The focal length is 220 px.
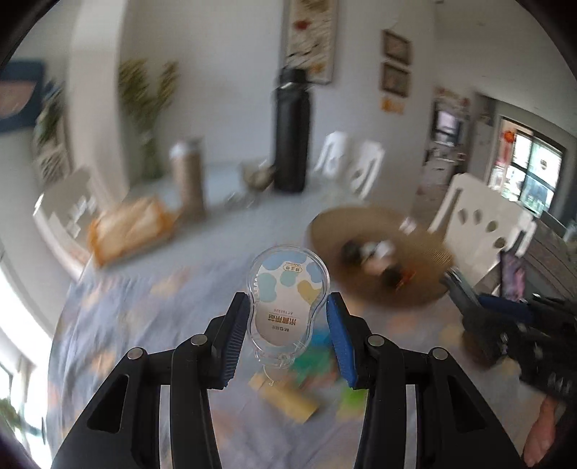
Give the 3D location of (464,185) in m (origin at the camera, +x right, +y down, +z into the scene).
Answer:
(0.622, -0.193, 0.568)

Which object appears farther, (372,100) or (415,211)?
(415,211)

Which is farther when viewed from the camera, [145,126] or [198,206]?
[145,126]

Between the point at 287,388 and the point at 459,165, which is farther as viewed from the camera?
the point at 459,165

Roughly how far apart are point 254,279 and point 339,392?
0.187m

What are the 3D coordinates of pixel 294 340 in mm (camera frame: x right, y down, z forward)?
(4, 52, 108)

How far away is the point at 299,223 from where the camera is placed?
522mm

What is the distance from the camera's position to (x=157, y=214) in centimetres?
39.7

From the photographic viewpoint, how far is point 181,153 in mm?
408

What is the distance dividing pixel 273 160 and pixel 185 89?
55.2cm

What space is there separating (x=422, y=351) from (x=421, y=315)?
0.068 metres

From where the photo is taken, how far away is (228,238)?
45.3 cm

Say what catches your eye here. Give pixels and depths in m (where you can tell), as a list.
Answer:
- patterned tablecloth (119, 310): 0.266 m
- clear plastic case (286, 292)

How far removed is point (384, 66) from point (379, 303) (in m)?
1.383

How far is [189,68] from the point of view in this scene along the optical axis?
65.0 centimetres

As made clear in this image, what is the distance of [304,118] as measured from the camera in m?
0.536

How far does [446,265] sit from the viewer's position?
305 millimetres

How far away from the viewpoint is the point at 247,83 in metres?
0.792
